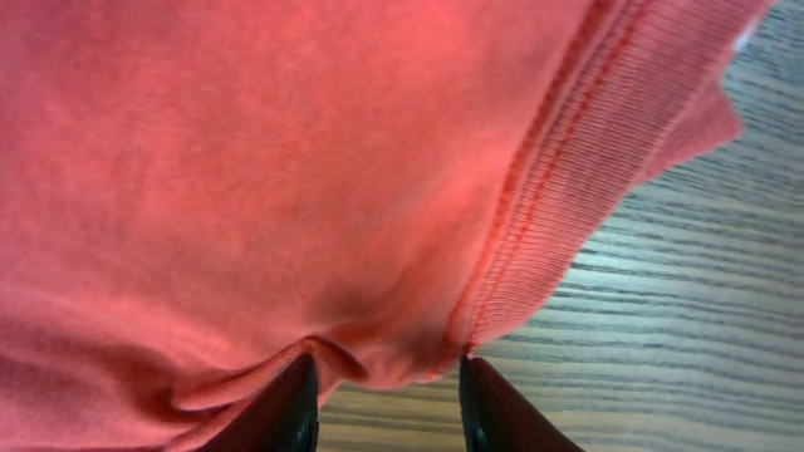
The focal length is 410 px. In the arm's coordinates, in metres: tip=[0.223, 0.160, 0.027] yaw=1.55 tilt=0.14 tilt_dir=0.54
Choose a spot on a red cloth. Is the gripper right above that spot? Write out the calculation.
Red cloth: pixel (314, 163)
Spot straight below the gripper: (389, 276)
Gap right in the image ≈ -0.020 m
Gap up in the image ≈ 0.037 m
Image right, in the arm's axes = (cos(yaw), sin(yaw)) = (cos(1.55), sin(1.55)) = (0.021, 1.000)
Image up, in the arm's axes = (-sin(yaw), cos(yaw)) = (-1.000, 0.021)
Move = gap right * image right + gap up * image up = -0.020 * (0.021, 1.000) + 0.037 * (-1.000, 0.021) = (-0.037, -0.019) m
Goal = tip + move = (0.223, 0.160) + (-0.037, -0.019) = (0.186, 0.141) m
Distance to move = sqrt((-0.037)^2 + (-0.019)^2) = 0.042 m
Lined up (within 0.02 m)? 0.042 >= 0.02, so no
